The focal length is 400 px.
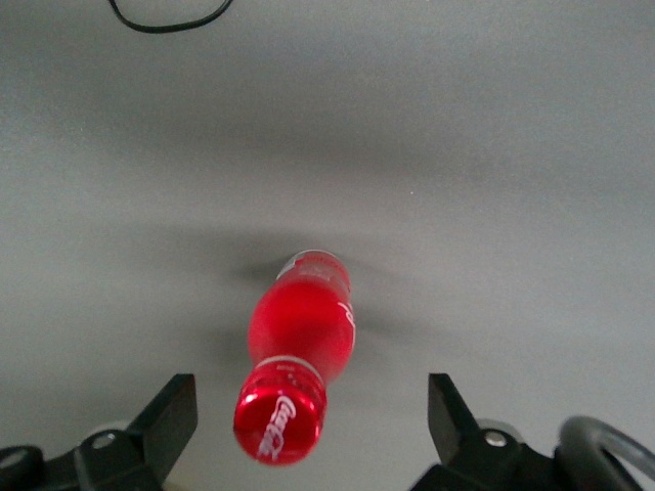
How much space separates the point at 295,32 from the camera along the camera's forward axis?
0.271 m

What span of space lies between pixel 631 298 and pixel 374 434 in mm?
223

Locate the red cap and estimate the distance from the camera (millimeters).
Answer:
[279, 421], 110 millimeters

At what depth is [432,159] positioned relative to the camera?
282mm

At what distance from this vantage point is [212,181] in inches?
11.18

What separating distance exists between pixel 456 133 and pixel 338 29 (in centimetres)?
11.0

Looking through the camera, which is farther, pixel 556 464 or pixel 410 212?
pixel 410 212

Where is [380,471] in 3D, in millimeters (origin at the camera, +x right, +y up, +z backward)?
(38, -180, -314)

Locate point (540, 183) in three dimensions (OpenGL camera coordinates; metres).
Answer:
(0.151, 0.045, -0.284)

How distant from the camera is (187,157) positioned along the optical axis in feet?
0.924

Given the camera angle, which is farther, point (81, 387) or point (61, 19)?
point (81, 387)

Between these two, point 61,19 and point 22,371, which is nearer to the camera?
point 61,19

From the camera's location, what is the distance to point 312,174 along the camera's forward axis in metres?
0.283

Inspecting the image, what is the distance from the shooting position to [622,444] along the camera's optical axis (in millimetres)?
292

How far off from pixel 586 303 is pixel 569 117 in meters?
0.138

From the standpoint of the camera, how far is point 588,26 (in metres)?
0.270

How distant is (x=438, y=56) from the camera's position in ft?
0.894

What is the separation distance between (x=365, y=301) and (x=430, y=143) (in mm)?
124
